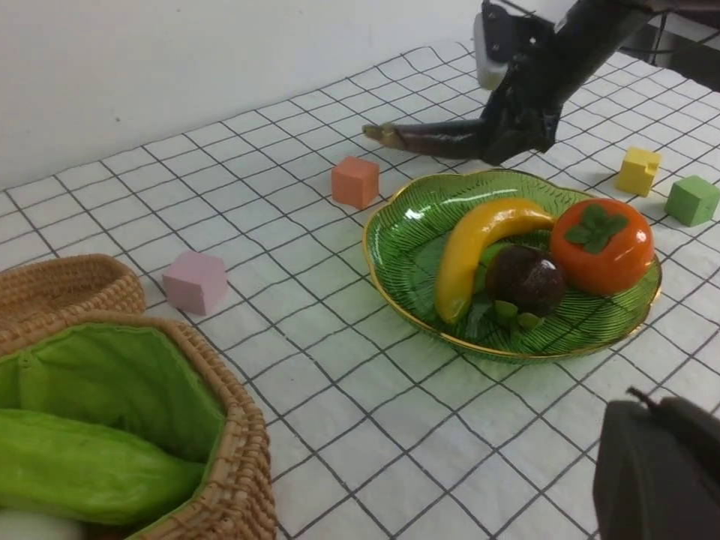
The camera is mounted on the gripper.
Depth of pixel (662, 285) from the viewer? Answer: 58.9cm.
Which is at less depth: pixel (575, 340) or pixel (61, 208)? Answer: Pixel (575, 340).
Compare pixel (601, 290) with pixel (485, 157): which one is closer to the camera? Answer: Pixel (601, 290).
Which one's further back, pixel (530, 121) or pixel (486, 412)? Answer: Pixel (530, 121).
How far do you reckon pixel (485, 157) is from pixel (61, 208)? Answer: 40.3cm.
